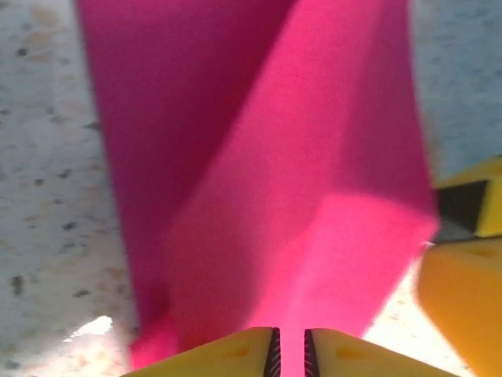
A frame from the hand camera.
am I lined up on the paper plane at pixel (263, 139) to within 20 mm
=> Nope.
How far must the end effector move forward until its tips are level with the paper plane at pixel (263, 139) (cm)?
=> ~3.9 cm.
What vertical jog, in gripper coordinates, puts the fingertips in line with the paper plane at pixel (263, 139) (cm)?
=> 3.1 cm up.
